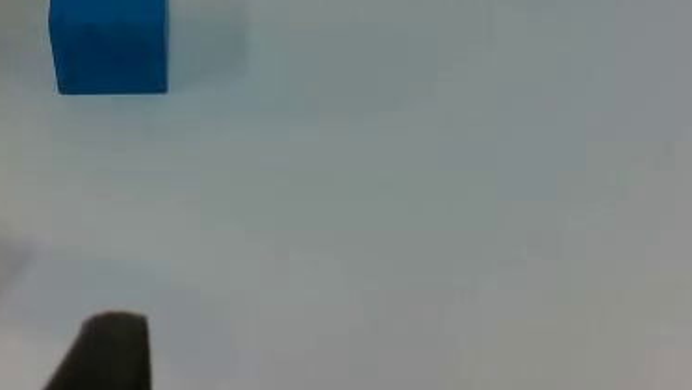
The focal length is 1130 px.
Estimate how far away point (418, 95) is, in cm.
50.8
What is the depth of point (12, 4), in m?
0.546
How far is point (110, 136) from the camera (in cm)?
49.5
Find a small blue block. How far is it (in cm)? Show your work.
Location: (108, 13)
Endpoints: (49, 17), (167, 17)
Size in pixels = 167 − 49 = 118 px
Physical size ≈ 4.9 cm
Distance = focal length × physical size ÷ size in pixels = 1130 × 4.9 ÷ 118 = 46.9 cm
